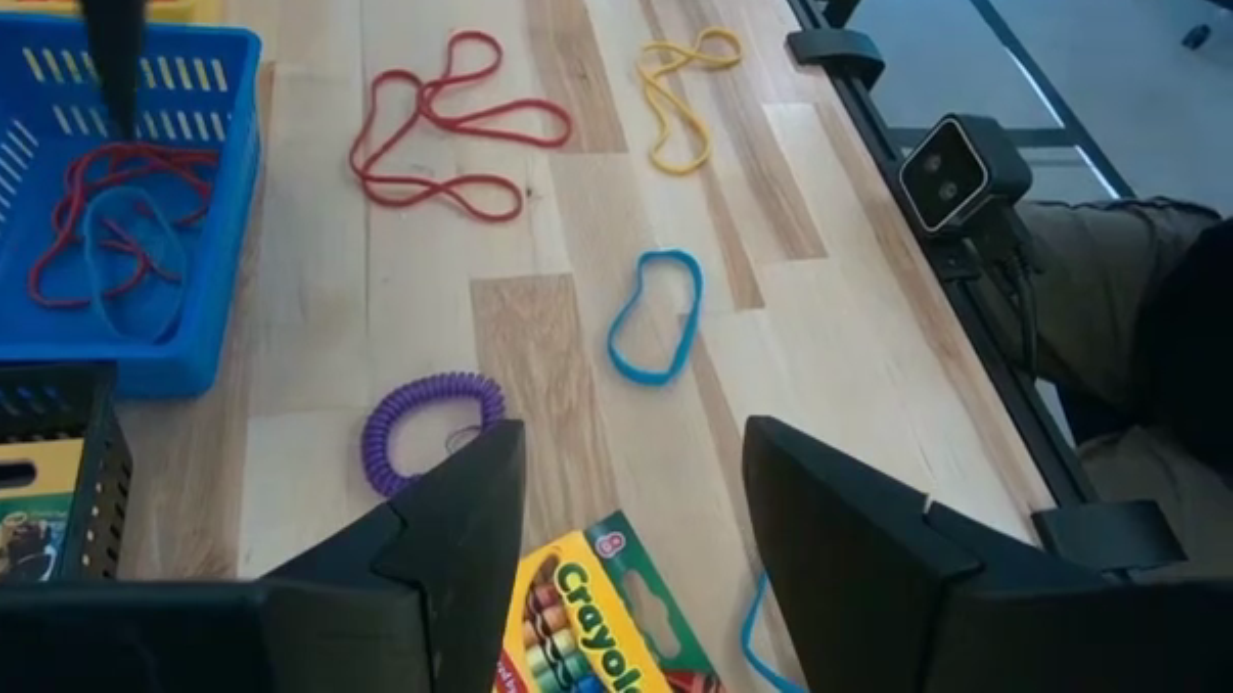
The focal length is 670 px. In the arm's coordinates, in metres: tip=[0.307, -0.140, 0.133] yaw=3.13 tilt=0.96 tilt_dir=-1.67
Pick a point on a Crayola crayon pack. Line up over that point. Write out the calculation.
Crayola crayon pack: at (575, 649)
Spot straight below the gripper: (563, 616)
Offset right in the image ~ 0.004 m
Offset up in the image ~ -0.010 m
Image right, in the arm's axes = (cos(yaw), sin(yaw)) = (cos(3.13), sin(3.13)) = (-1.000, 0.012)
Image up, in the arm's axes = (-sin(yaw), cos(yaw)) = (-0.012, -1.000)
Move = offset right * image right + offset up * image up = 0.004 * (-1.000, 0.012) + (-0.010) * (-0.012, -1.000) = (-0.004, 0.010) m
Goal = tip + move = (0.307, -0.140) + (-0.004, 0.010) = (0.303, -0.130) m
Distance to move = sqrt((-0.004)**2 + 0.010**2) = 0.011 m
Lined up already (within 0.02 m)? 0.011 < 0.02, so yes
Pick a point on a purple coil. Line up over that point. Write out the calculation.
Purple coil: at (440, 387)
Spot straight below the gripper: (563, 616)
Offset right in the image ~ -0.049 m
Offset up in the image ~ 0.082 m
Image right, in the arm's axes = (cos(yaw), sin(yaw)) = (cos(3.13), sin(3.13)) = (-1.000, 0.012)
Image up, in the arm's axes = (-sin(yaw), cos(yaw)) = (-0.012, -1.000)
Move = offset right * image right + offset up * image up = -0.049 * (-1.000, 0.012) + 0.082 * (-0.012, -1.000) = (0.048, -0.083) m
Goal = tip + move = (0.307, -0.140) + (0.048, -0.083) = (0.355, -0.223) m
Distance to move = sqrt(0.048**2 + (-0.083)**2) = 0.096 m
Lined up already (within 0.02 m)? 0.096 >= 0.02, so no
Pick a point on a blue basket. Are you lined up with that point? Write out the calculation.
Blue basket: at (17, 60)
Spot straight below the gripper: (563, 616)
Offset right in the image ~ -0.230 m
Offset up in the image ~ 0.192 m
Image right, in the arm's axes = (cos(yaw), sin(yaw)) = (cos(3.13), sin(3.13)) = (-1.000, 0.012)
Image up, in the arm's axes = (-sin(yaw), cos(yaw)) = (-0.012, -1.000)
Move = offset right * image right + offset up * image up = -0.230 * (-1.000, 0.012) + 0.192 * (-0.012, -1.000) = (0.228, -0.195) m
Goal = tip + move = (0.307, -0.140) + (0.228, -0.195) = (0.535, -0.335) m
Distance to move = sqrt(0.228**2 + (-0.195)**2) = 0.300 m
Lined up (within 0.02 m)? 0.300 >= 0.02, so no
